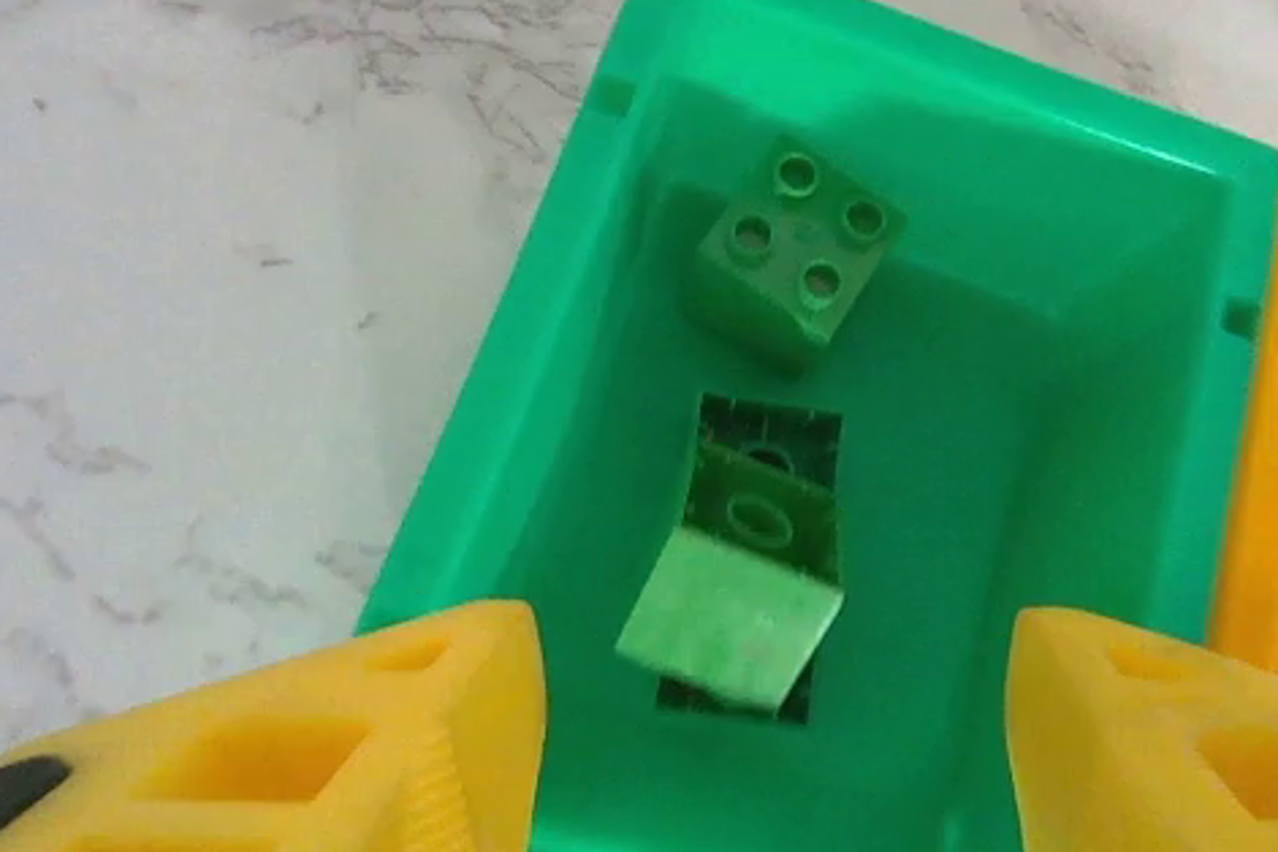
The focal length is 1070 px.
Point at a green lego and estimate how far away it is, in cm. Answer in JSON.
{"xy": [799, 245], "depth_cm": 20.9}
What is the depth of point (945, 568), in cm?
23.4
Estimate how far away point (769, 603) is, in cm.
15.7
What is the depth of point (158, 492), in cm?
21.9
